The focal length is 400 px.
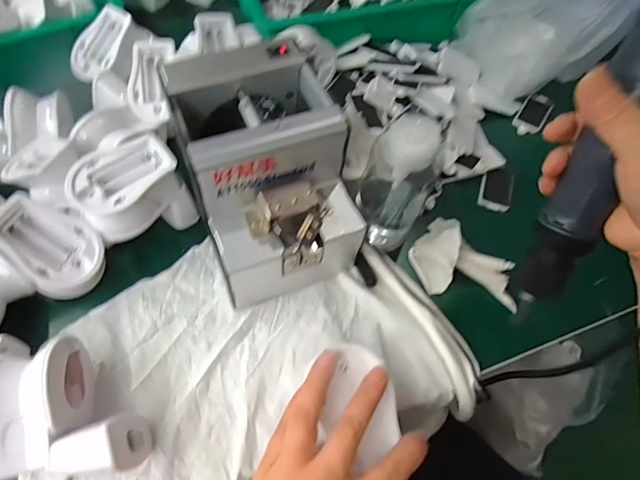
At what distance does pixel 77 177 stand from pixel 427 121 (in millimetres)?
290

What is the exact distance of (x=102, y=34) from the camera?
0.456 m

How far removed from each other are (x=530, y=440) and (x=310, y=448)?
0.710 metres

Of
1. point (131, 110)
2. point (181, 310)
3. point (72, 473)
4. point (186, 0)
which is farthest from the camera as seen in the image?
point (186, 0)

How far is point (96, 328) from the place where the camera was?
1.166ft

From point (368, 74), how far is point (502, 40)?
182 millimetres

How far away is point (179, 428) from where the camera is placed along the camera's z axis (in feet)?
1.044

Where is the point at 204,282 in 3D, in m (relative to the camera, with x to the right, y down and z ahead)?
(-0.113, 0.042, 0.385)

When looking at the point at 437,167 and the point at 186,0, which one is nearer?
the point at 437,167

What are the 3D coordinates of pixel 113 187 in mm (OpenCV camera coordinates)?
(-178, -45, 333)

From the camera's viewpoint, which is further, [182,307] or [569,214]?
[182,307]

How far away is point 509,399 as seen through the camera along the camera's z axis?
0.790 meters

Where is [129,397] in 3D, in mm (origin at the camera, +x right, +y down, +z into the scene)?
(-163, 134, 331)

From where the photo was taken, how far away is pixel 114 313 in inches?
14.41

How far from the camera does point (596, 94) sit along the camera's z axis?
25.6 centimetres

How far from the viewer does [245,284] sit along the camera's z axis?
0.379 metres

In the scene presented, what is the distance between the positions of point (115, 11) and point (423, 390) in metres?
0.527

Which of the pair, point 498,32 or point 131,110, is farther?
point 498,32

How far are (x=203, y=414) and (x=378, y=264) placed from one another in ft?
0.685

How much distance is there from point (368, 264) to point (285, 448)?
0.193 metres

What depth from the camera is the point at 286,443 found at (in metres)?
0.266

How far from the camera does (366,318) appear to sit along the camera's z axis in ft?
1.266

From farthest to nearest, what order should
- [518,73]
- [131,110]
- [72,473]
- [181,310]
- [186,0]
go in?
1. [186,0]
2. [518,73]
3. [131,110]
4. [181,310]
5. [72,473]
